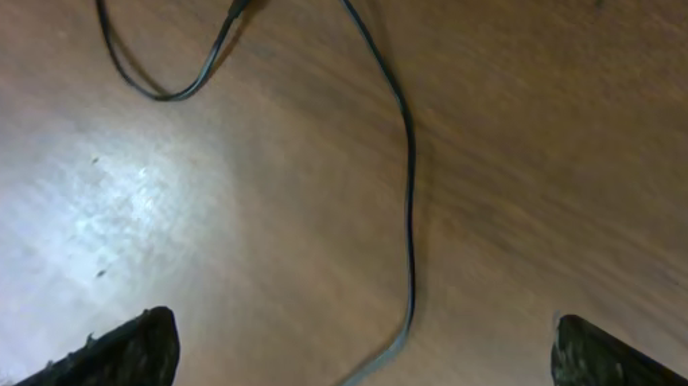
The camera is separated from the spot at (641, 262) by 18.0 cm.
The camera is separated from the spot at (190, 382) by 26.2 cm.
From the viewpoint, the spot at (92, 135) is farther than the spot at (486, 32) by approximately 7.7 cm.
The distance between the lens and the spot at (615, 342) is 7.6 cm.
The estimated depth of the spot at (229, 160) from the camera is 23.9 cm.
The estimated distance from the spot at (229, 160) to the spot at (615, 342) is 20.2 cm.
